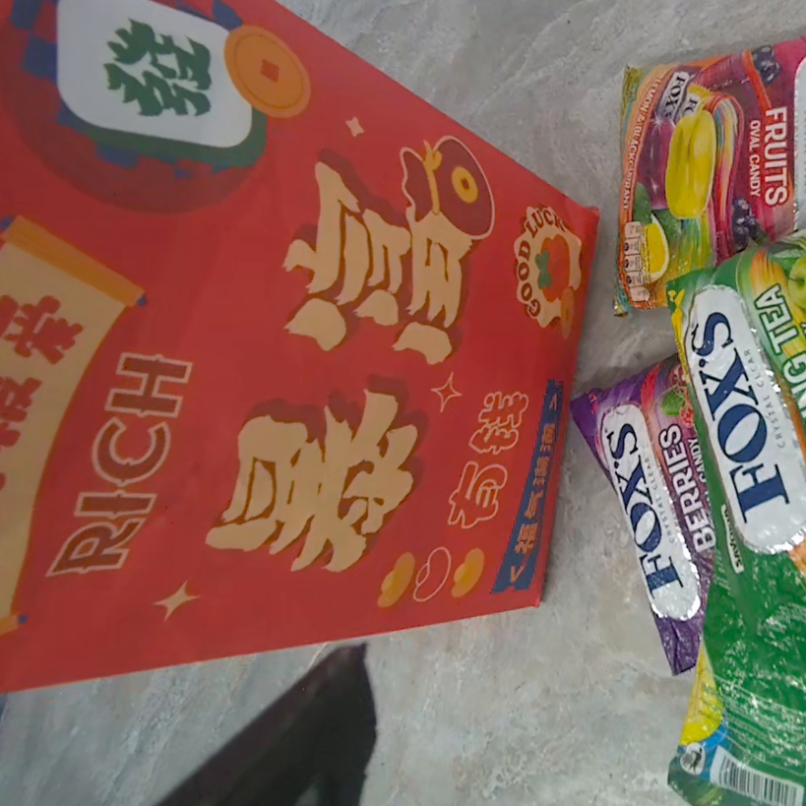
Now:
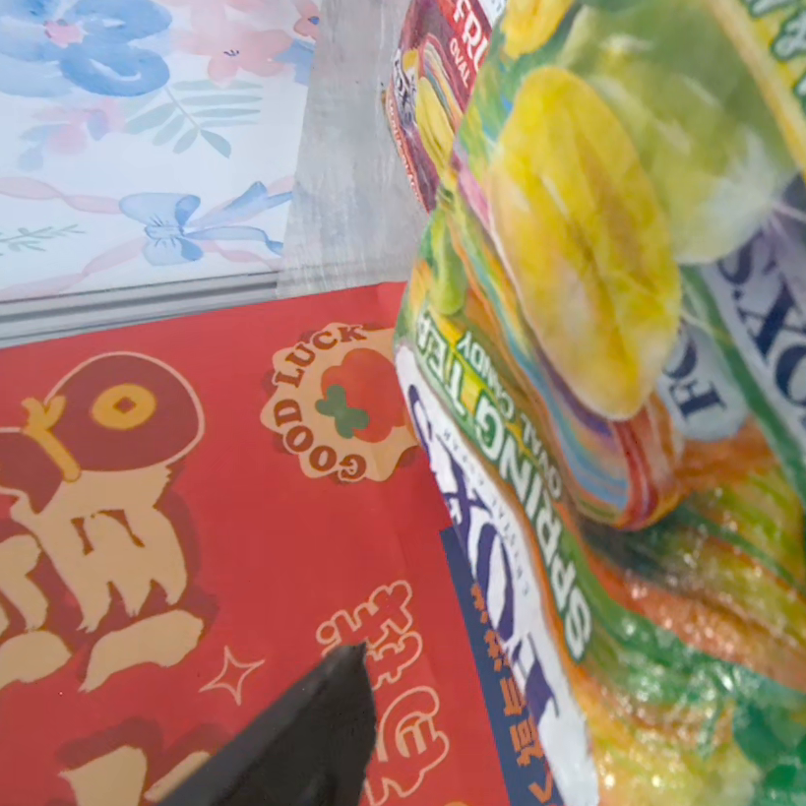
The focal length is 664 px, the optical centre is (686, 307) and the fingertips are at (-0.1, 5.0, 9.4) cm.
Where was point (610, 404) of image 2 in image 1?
out of view
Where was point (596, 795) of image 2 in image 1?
[791, 543]
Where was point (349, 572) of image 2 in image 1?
[511, 371]
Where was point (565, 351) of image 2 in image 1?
out of view
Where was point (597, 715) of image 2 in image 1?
out of view
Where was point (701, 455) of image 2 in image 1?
out of view
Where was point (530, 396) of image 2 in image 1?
out of view
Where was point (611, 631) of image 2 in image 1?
out of view
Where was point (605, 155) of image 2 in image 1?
out of view
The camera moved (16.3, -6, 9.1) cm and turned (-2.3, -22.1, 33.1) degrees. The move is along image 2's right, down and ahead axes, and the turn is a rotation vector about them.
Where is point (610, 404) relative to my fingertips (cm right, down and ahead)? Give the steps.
In image 1: out of view, so can't triangulate
Estimated depth ≈ 8.4 cm
Right of the camera = (x − centre x) × depth ÷ focal length = (610 − 686) × 8.4 ÷ 664 = -1.0 cm
Down from the camera = (y − centre y) × depth ÷ focal length = (404 − 307) × 8.4 ÷ 664 = 1.2 cm
From the fingertips = (right, down, depth) − fingertips = (-1.0, 1.2, 8.4) − (-0.1, 5.0, 9.4) = (-0.9, -3.8, -1.0) cm
Is that point where the fingertips would close? no
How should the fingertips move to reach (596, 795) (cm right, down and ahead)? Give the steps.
In image 1: (791, 543)
Lens distortion: small
Corrected for the turn = (791, 543) rotated by (2.3, 22.1, -33.1) degrees = (1203, 363)
Parallax in x = 1203 − 596 = 607 px
Pixels from centre = 1203 − 686 = 517 px
Depth = (focal length × move right − pixels from centre × move ahead) ÷ parallax = (664 × 16.3 − 517 × 9.1) ÷ 607 = (10823.2 − 4704.7) ÷ 607 = 6118.5 ÷ 607 = 10.1 cm
Right of the camera ≈ -1.3 cm
Down from the camera ≈ 7.0 cm
From the fingertips = (right, down, depth) − fingertips = (-1.3, 7.0, 10.1) − (-0.1, 5.0, 9.4) = (-1.2, 2.0, 0.7) cm
Is that point where the fingertips would close? no
